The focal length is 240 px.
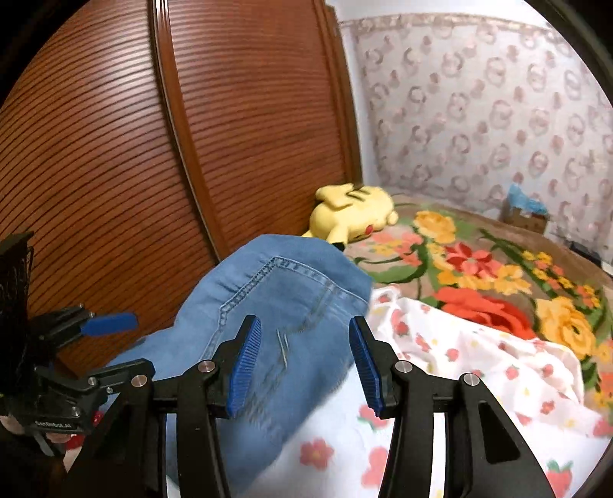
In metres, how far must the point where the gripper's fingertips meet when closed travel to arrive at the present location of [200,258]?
0.43

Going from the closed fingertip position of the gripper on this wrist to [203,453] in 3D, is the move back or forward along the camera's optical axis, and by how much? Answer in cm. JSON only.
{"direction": "back", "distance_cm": 8.4}

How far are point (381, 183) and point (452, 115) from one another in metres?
0.81

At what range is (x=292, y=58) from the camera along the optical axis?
46.2cm

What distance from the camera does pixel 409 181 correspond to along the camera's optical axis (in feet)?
5.19

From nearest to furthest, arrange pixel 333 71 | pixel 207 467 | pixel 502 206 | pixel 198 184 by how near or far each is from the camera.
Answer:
pixel 207 467 < pixel 198 184 < pixel 333 71 < pixel 502 206

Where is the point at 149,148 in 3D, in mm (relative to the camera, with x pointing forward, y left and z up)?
(342, 274, 216)

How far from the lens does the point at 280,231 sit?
633 millimetres

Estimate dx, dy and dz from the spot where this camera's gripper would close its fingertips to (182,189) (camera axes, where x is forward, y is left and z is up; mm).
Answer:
(290, 231, 190)

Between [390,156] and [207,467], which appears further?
[390,156]

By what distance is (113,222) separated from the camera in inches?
13.26

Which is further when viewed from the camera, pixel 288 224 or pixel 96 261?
pixel 288 224

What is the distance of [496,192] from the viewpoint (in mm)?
1126

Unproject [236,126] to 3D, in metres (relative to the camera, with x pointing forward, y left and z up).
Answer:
(0.445, 0.138, 0.300)

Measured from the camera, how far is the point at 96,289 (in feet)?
1.10

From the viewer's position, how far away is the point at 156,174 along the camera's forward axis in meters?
0.37

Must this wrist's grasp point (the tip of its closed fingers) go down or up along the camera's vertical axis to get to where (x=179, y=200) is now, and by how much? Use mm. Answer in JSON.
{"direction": "up", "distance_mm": 169}

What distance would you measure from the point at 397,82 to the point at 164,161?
1626mm

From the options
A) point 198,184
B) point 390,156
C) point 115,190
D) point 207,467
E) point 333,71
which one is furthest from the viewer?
point 390,156

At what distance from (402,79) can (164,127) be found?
159.6 cm

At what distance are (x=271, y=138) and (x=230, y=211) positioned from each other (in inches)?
7.94

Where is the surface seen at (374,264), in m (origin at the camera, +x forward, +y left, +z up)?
(0.652, -0.200, 0.009)

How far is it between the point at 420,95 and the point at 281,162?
1.34m

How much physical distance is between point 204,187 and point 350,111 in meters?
0.56

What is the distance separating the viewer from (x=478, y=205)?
1.27 m

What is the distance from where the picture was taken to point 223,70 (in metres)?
0.37

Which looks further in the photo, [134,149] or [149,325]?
[149,325]
